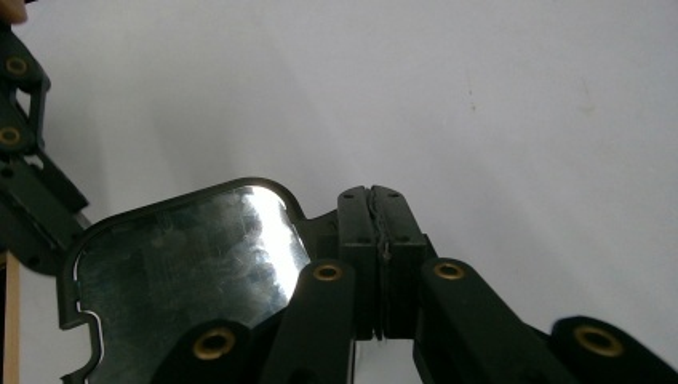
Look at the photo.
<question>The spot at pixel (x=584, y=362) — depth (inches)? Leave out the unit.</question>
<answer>2.0</answer>
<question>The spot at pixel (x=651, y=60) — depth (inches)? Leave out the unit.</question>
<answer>9.3</answer>
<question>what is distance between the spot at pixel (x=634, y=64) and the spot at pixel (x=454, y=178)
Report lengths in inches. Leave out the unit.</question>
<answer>6.0</answer>
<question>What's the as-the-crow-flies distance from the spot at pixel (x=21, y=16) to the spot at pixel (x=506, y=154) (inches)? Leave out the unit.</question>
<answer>9.3</answer>
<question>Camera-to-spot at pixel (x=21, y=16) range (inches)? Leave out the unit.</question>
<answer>4.5</answer>
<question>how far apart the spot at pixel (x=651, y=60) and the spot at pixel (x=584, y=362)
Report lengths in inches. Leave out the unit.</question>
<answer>11.1</answer>
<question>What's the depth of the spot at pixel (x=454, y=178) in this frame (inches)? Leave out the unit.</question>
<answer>8.4</answer>
